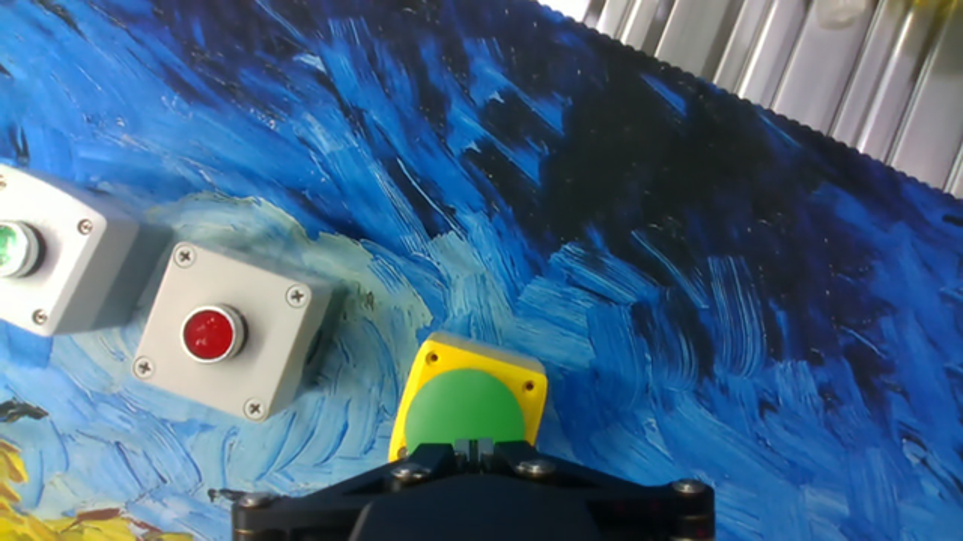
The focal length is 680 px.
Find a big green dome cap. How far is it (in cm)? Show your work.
Pixel: (458, 406)
Opposite edges: (410, 412), (518, 403)
Apparent size = √((518 - 410)² + (412 - 403)²) = 108 px
True size ≈ 5.4 cm
Depth = focal length × true size / apparent size = 680 × 5.4 / 108 = 34.0 cm
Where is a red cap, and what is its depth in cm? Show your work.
Pixel: (211, 334)
Opposite edges: (182, 334), (233, 334)
Apparent size = 233 - 182 = 51 px
True size ≈ 2.4 cm
Depth = focal length × true size / apparent size = 680 × 2.4 / 51 = 32.0 cm
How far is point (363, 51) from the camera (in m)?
0.425
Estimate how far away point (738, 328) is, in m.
0.418
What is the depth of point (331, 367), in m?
0.423
